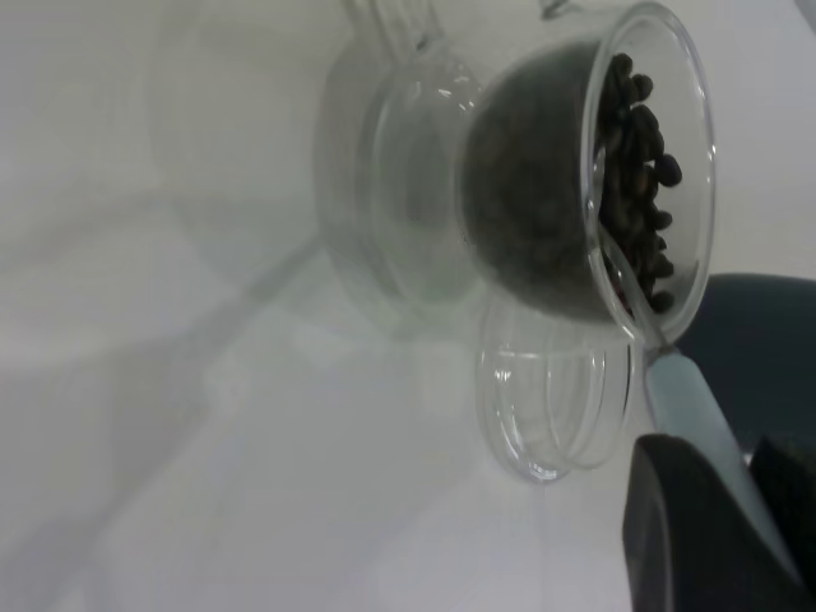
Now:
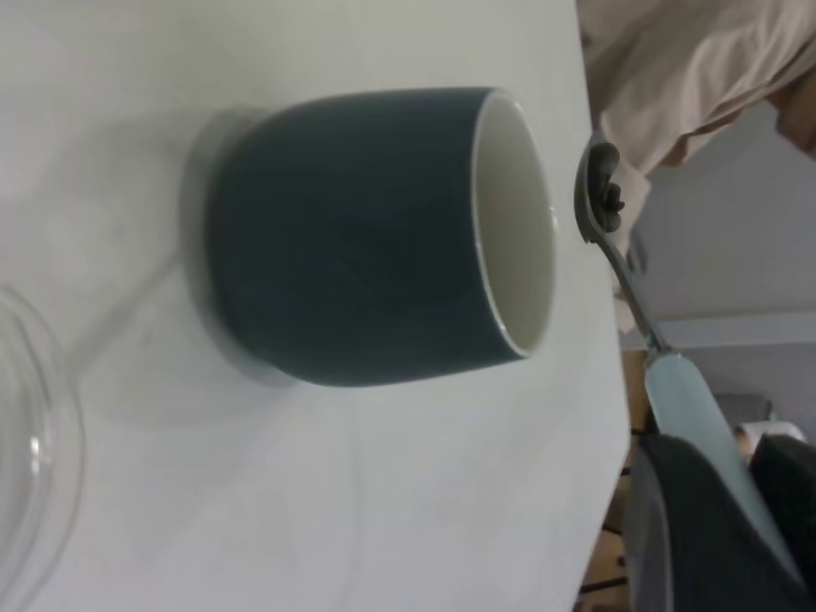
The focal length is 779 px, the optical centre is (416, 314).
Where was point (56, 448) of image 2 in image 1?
[590, 417]
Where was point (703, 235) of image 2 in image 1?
out of view
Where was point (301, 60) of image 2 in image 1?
[711, 253]
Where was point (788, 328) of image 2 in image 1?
out of view
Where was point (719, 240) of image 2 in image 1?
out of view
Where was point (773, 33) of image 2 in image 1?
out of view
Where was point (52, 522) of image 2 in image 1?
[580, 454]
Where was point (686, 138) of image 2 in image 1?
out of view
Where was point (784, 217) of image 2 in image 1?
out of view
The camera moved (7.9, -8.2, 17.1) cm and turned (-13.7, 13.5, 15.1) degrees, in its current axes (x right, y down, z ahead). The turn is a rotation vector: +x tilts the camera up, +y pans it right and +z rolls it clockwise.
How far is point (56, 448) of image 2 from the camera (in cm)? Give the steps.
In image 1: (590, 417)
Lens distortion: small
Without the rotation = (590, 417) rotated by (13.7, -13.5, -15.1) degrees = (401, 207)
Disparity in x = 401 − 56 = 345 px
Pixels from centre = 401 − 416 = -15 px
Depth = (focal length × move right − pixels from centre × move ahead) ÷ disparity = (779 × 7.9 − (-15) × 17.1) ÷ 345 = (6154.1 − (-256.5)) ÷ 345 = 6410.6 ÷ 345 = 18.6 cm
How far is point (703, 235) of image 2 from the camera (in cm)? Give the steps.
In image 1: out of view, so can't triangulate
Depth ≈ 153.4 cm
